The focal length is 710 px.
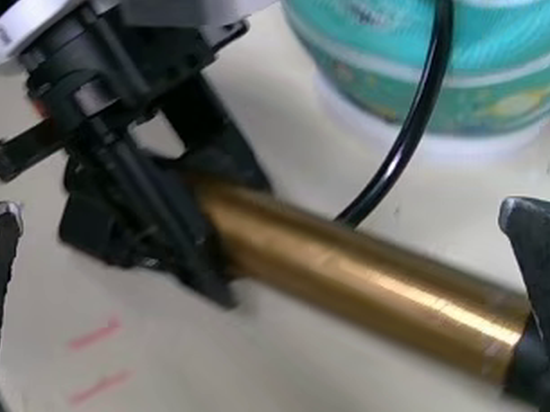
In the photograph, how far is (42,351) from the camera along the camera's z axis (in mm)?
244

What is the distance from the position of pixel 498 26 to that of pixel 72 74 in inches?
5.96

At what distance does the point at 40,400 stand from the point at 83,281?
0.167 ft

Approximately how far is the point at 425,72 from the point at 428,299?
8.4 cm

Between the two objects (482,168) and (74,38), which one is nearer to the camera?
(74,38)

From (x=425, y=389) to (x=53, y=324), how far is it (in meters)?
0.132

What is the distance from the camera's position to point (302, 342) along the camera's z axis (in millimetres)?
249

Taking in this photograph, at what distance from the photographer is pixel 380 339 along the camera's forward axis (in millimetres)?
229

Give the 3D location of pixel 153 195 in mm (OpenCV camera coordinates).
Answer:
(-39, -4, 220)

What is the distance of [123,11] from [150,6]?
0.010 m

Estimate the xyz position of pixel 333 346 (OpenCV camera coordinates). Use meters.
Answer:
(0.020, 0.048, 0.248)

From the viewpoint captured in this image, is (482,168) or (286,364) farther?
(482,168)

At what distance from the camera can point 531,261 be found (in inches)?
4.02

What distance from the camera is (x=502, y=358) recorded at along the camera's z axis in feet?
0.688

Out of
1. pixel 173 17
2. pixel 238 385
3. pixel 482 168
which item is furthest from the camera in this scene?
pixel 482 168

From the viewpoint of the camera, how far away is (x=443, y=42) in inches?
10.02

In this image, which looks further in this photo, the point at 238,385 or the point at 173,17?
the point at 238,385

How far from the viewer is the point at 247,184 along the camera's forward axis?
0.258m

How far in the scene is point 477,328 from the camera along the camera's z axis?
0.213 meters

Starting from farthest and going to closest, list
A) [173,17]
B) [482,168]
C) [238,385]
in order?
[482,168] > [238,385] > [173,17]

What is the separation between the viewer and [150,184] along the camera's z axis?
0.720 feet

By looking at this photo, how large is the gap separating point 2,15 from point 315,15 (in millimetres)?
135

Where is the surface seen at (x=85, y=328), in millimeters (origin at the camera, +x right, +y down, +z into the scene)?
(-69, 44, 251)
